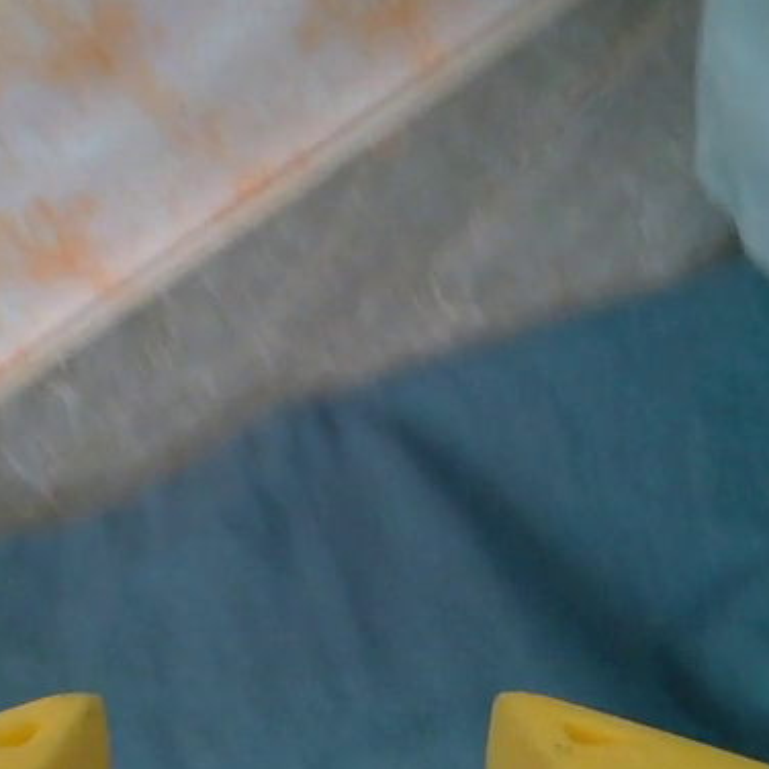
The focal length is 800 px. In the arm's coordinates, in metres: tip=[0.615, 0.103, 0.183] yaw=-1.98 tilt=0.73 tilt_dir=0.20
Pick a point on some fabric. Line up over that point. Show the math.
Fabric: pixel (307, 559)
Going straight down, the gripper lands at: (537, 610)
Gap right in the image ≈ -0.072 m
Gap up in the image ≈ 0.015 m
Image right, in the arm's axes = (cos(yaw), sin(yaw)) = (cos(-1.98), sin(-1.98)) = (-0.398, -0.917)
Image up, in the arm's axes = (-sin(yaw), cos(yaw)) = (0.917, -0.398)
Move = gap right × image right + gap up × image up = -0.072 × (-0.398, -0.917) + 0.015 × (0.917, -0.398) = (0.042, 0.060) m
New position = tip + move = (0.615, 0.103) + (0.042, 0.060) = (0.657, 0.163) m
Distance to move = √(0.042² + 0.060²) = 0.073 m
Lined up before moving (within 0.02 m)? 0.073 ≥ 0.02, so no
